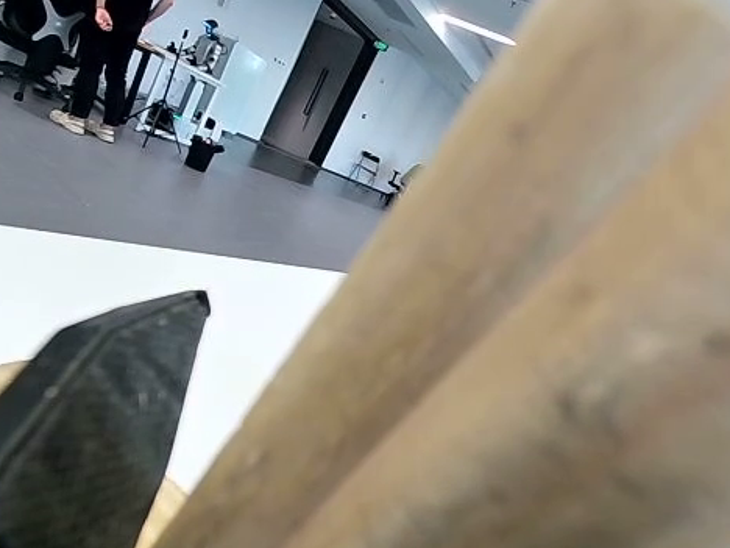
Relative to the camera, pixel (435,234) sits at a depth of 5.7 centimeters.
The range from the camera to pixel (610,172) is 5.2 centimeters.
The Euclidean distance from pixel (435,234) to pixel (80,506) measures 5.7 centimeters.
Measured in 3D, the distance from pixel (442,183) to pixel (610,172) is 1.8 centimeters.
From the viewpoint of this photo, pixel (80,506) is 6.0 centimeters away.
